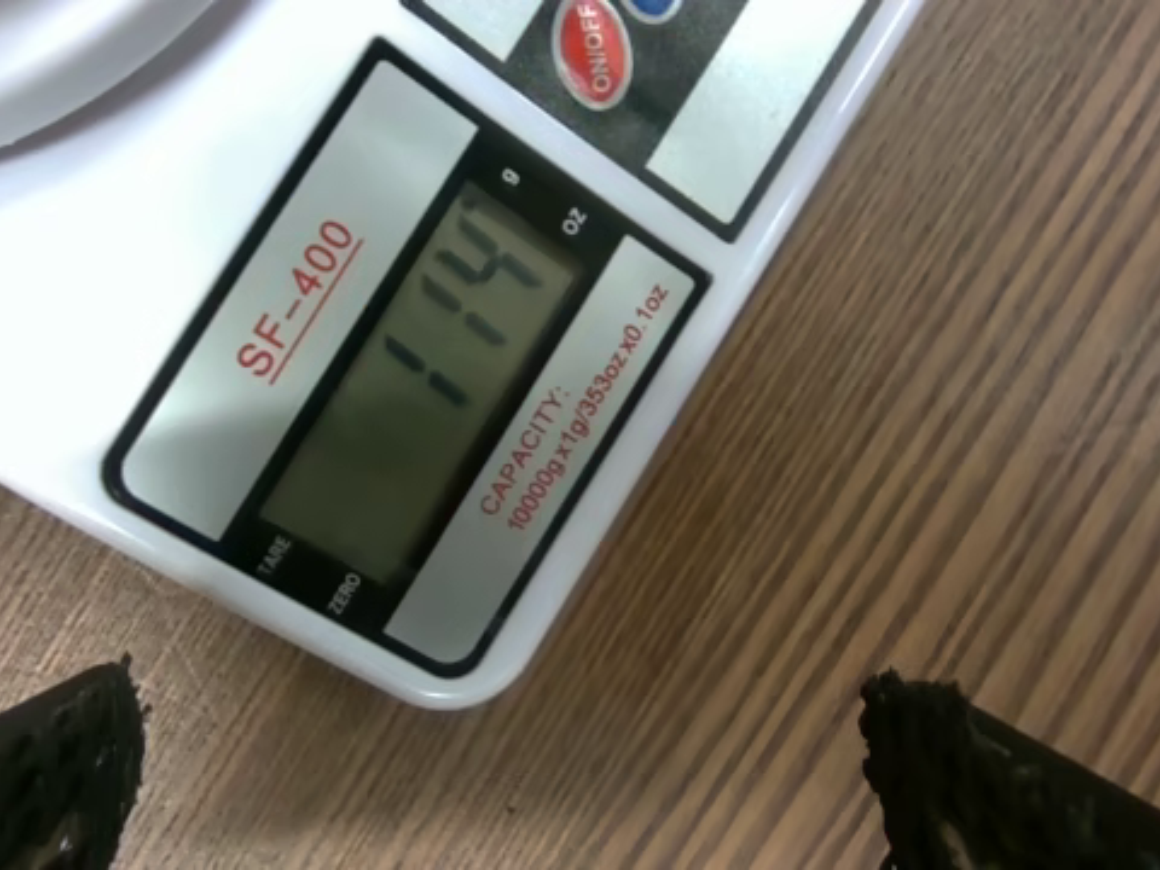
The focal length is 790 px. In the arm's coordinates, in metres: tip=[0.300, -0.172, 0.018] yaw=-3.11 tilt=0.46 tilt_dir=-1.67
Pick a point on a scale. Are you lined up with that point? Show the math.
Scale: pixel (39, 315)
Going straight down, the gripper lands at: (511, 679)
Gap right in the picture ≈ -0.059 m
Gap up in the picture ≈ 0.048 m
Picture right, in the arm's axes = (cos(yaw), sin(yaw)) = (cos(-3.11), sin(-3.11)) = (-1.000, -0.032)
Picture up, in the arm's axes = (-sin(yaw), cos(yaw)) = (0.032, -1.000)
Move = gap right * picture right + gap up * picture up = -0.059 * (-1.000, -0.032) + 0.048 * (0.032, -1.000) = (0.061, -0.046) m
Target = tip + move = (0.300, -0.172) + (0.061, -0.046) = (0.361, -0.218) m
Length of the move = sqrt(0.061^2 + (-0.046)^2) = 0.076 m
Lined up (within 0.02 m)? 0.076 >= 0.02, so no
